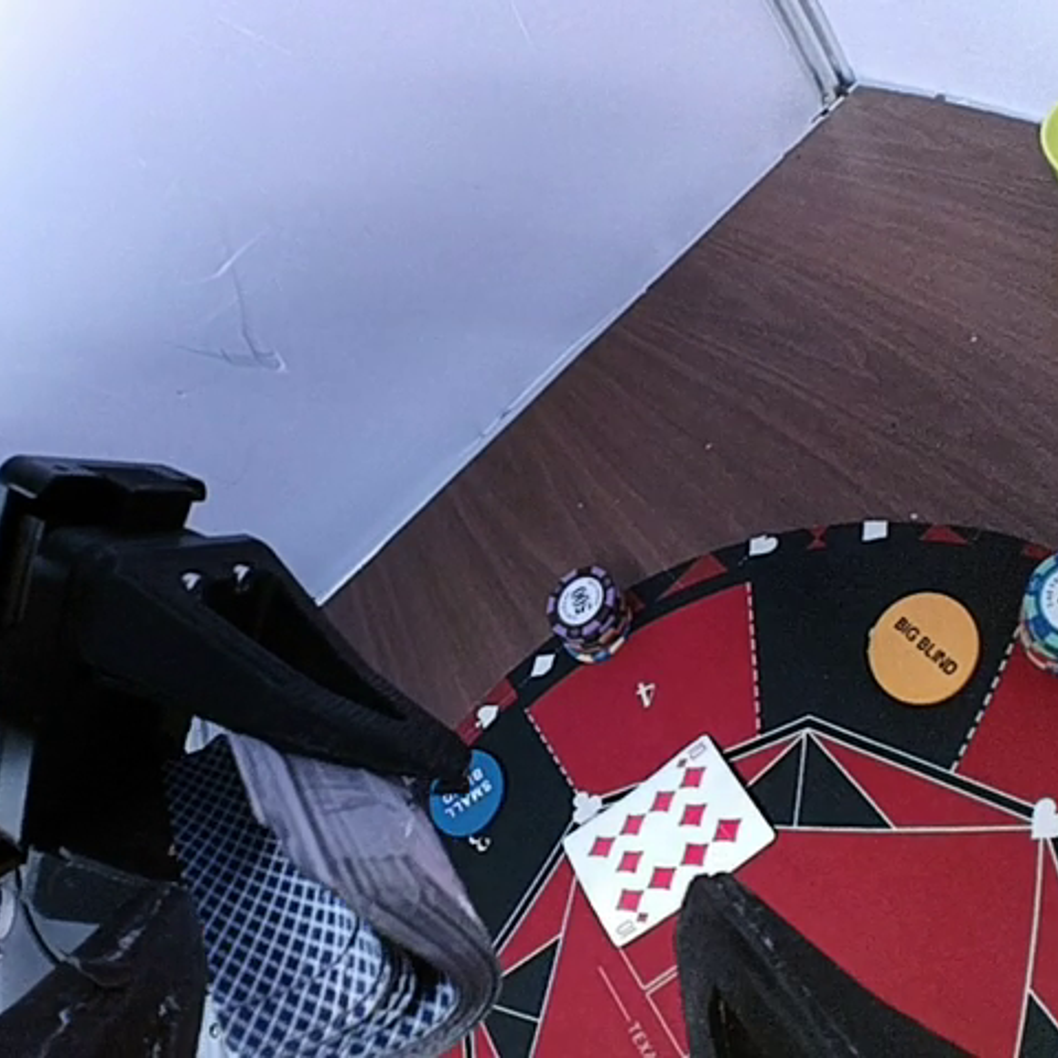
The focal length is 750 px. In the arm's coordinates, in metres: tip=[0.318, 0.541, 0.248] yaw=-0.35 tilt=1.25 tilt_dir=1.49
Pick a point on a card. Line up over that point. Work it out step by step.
Card: pixel (688, 825)
Where the gripper would land: (814, 980)
Gap right in the image ≈ -0.040 m
Gap up in the image ≈ 0.079 m
Image right, in the arm's axes = (cos(yaw), sin(yaw)) = (cos(-0.35), sin(-0.35)) = (0.939, -0.343)
Image up, in the arm's axes = (-sin(yaw), cos(yaw)) = (0.343, 0.939)
Move = gap right × image right + gap up × image up = -0.040 × (0.939, -0.343) + 0.079 × (0.343, 0.939) = (-0.010, 0.088) m
New position = tip + move = (0.318, 0.541) + (-0.010, 0.088) = (0.308, 0.629) m
Distance to move = √((-0.010)² + 0.088²) = 0.089 m
Already lined up (within 0.02 m)? 0.089 ≥ 0.02, so no
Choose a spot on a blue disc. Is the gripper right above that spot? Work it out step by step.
Blue disc: pixel (457, 814)
Where the gripper would land: (814, 980)
Gap right in the image ≈ -0.164 m
Gap up in the image ≈ 0.121 m
Image right, in the arm's axes = (cos(yaw), sin(yaw)) = (cos(-0.35), sin(-0.35)) = (0.939, -0.343)
Image up, in the arm's axes = (-sin(yaw), cos(yaw)) = (0.343, 0.939)
Move = gap right × image right + gap up × image up = -0.164 × (0.939, -0.343) + 0.121 × (0.343, 0.939) = (-0.112, 0.170) m
New position = tip + move = (0.318, 0.541) + (-0.112, 0.170) = (0.206, 0.711) m
Distance to move = √((-0.112)² + 0.170²) = 0.204 m
Lined up (within 0.02 m)? 0.204 ≥ 0.02, so no
